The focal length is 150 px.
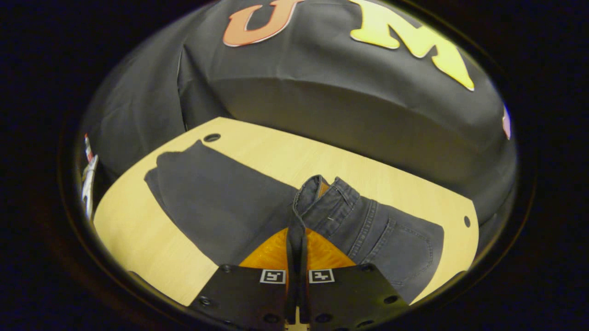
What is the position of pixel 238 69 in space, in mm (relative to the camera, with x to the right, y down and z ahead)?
(-171, -339, 323)

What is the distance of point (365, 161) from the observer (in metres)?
0.396

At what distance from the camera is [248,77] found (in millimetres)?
341

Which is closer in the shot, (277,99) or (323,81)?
(323,81)

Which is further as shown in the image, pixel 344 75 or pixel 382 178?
pixel 382 178

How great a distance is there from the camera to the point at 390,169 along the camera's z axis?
37.6cm

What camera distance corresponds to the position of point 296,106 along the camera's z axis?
0.376 m

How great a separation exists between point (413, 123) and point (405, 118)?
0.091 feet

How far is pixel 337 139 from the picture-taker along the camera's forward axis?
42.7 cm

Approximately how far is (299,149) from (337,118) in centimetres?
14.8

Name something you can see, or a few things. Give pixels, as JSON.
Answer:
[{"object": "jeans", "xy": [221, 202]}, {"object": "cuffs", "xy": [161, 168]}, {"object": "table", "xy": [133, 230]}]

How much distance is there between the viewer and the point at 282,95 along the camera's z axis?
1.192 ft

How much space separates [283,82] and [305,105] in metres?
0.097

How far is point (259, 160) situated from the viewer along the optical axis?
1.264 ft

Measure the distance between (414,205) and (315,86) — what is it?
0.432 meters

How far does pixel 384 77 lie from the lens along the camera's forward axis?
9.10 inches

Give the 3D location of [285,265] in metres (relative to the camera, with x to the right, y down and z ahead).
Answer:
(-0.007, 0.072, 0.078)

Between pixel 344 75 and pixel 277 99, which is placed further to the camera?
pixel 277 99
